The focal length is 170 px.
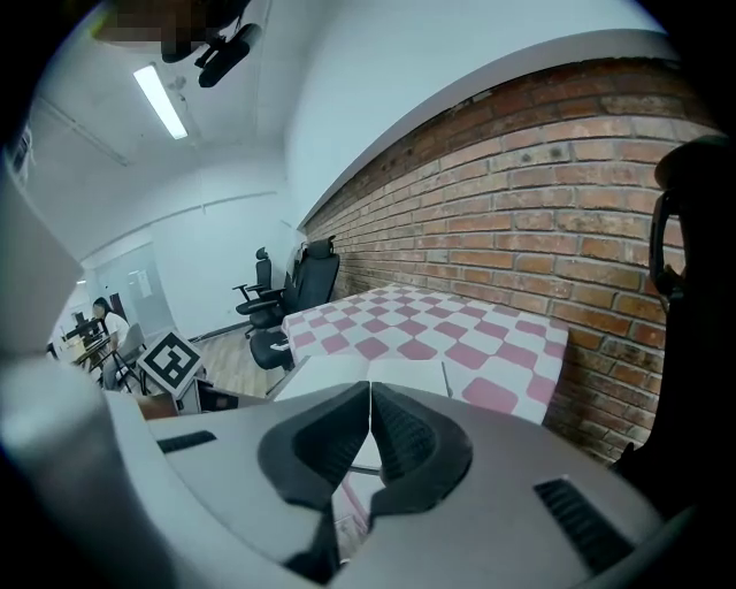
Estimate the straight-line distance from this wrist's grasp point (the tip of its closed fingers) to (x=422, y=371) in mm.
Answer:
250

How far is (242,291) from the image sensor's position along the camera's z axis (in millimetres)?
2281

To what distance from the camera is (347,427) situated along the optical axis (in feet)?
0.261

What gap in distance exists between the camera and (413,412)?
0.224 feet

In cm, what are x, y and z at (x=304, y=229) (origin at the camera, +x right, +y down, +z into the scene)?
(-111.4, -110.4, 273.8)

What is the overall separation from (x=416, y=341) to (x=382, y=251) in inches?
28.12

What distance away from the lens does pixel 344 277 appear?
65.99 inches

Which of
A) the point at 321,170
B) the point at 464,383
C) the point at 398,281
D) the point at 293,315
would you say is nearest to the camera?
the point at 464,383

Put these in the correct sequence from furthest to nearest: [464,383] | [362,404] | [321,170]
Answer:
[321,170], [464,383], [362,404]

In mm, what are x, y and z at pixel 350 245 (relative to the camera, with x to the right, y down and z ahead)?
(-162, -403, 1392)

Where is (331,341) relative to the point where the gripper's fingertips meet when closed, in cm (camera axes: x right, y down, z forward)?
(-10.0, 7.8, 36.6)

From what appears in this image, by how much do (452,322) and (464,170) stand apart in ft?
1.662

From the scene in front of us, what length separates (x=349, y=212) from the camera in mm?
1248

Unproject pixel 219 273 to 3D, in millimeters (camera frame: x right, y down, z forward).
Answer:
(-2412, -341, 2252)

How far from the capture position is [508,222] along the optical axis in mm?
410

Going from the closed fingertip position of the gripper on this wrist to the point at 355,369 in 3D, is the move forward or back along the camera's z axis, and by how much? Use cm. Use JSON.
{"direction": "forward", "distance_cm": 23.7}

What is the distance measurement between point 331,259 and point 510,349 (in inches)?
44.04

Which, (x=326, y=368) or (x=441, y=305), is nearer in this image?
(x=326, y=368)

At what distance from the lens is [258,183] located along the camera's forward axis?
2267mm

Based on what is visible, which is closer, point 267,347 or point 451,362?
point 451,362

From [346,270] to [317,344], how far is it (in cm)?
117.6

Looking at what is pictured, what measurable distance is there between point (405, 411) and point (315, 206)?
1.831 m

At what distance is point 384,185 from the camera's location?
0.830 m

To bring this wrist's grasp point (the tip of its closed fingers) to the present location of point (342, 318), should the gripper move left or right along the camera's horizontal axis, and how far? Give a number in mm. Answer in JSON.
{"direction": "left", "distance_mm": 93}

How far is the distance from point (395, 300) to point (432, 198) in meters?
0.445

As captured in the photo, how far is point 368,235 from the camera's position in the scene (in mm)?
1102

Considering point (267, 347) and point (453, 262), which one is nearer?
point (453, 262)
